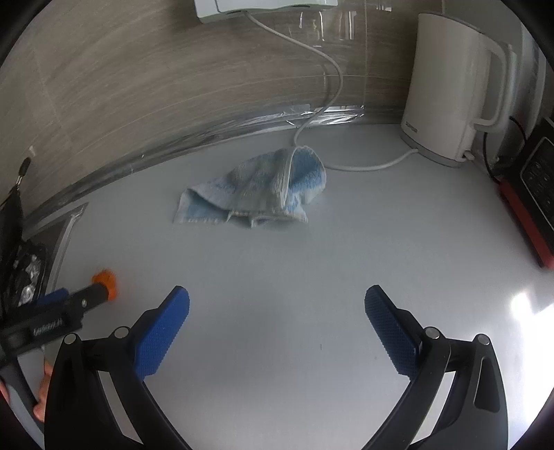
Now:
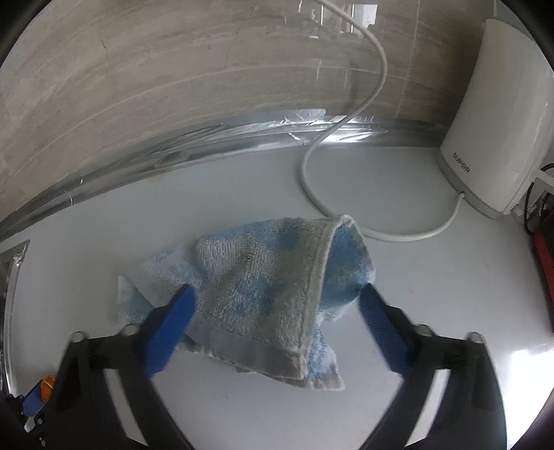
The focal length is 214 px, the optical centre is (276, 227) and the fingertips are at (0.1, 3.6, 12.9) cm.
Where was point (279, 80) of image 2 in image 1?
[278, 87]
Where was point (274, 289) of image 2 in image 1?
[271, 177]
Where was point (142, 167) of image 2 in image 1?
[191, 145]
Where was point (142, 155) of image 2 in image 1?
[192, 137]
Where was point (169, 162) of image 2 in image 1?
[209, 141]
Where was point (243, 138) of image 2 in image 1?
[257, 125]
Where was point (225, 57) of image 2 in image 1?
[243, 76]
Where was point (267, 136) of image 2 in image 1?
[272, 123]
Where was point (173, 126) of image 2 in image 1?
[213, 118]
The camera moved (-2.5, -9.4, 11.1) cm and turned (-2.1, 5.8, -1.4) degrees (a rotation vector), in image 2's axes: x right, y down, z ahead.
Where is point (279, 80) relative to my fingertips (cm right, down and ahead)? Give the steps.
In image 1: (278, 87)
Lens distortion: noticeable, but triangulation still works here
Corrected for the turn = (278, 87) rotated by (2.1, -5.8, 1.4) degrees = (260, 75)
Disparity in x = 260 - 279 = -19 px
Pixels from centre = 260 - 276 = -16 px
Depth = (focal length * move right - pixels from centre * move ahead) / disparity = (214 * (-2.5) - (-16) * 11.1) / (-19) = (-535 - (-177.6)) / (-19) = -357.4 / (-19) = 18.8 cm
Right of the camera: about 0.4 cm
Down from the camera: about -15.7 cm
From the fingertips = (right, down, depth) - fingertips = (0.4, -15.7, 18.8) - (0.1, 3.6, 12.9) = (0.3, -19.3, 5.9) cm
Between the fingers? no
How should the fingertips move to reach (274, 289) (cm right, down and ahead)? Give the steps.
In image 1: (271, 177)
Lens distortion: small
Corrected for the turn = (271, 177) rotated by (2.1, -5.8, 1.4) degrees = (250, 168)
Disparity in y = 168 - 289 = -121 px
Pixels from centre = 168 - 227 = -59 px
Depth = (focal length * move down - pixels from centre * move ahead) / disparity = (214 * (-9.4) - (-59) * 11.1) / (-121) = (-2011.6 - (-654.9)) / (-121) = -1356.7 / (-121) = 11.2 cm
Right of the camera = (x - centre x) * depth / focal length = (274 - 276) * 11.2 / 214 = -0.1 cm
Down from the camera = (y - centre y) * depth / focal length = (289 - 227) * 11.2 / 214 = 3.2 cm
From the fingertips = (right, down, depth) - fingertips = (-0.1, 3.2, 11.2) - (0.1, 3.6, 12.9) = (-0.2, -0.4, -1.7) cm
Between the fingers? yes
